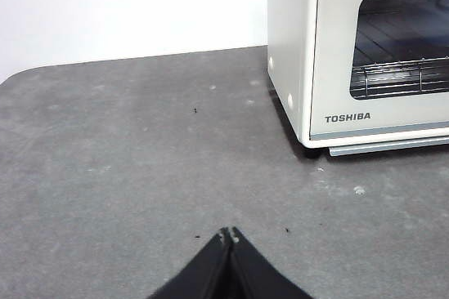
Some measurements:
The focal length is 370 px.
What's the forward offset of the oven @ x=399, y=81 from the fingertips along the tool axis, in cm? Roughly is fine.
22 cm.
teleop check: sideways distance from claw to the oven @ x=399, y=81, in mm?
Right: 147 mm.
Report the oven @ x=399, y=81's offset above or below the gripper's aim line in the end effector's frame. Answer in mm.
Up: 26 mm.
